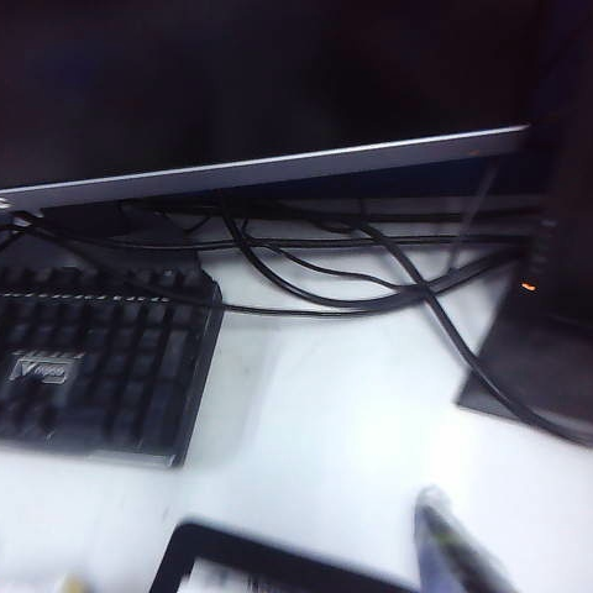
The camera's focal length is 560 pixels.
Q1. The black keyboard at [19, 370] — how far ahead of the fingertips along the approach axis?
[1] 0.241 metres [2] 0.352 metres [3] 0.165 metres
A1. 1

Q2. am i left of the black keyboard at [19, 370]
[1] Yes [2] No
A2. 2

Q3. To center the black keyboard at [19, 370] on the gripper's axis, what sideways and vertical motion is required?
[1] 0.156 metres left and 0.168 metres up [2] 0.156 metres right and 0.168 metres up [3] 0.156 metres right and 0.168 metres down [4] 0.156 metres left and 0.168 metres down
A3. 4

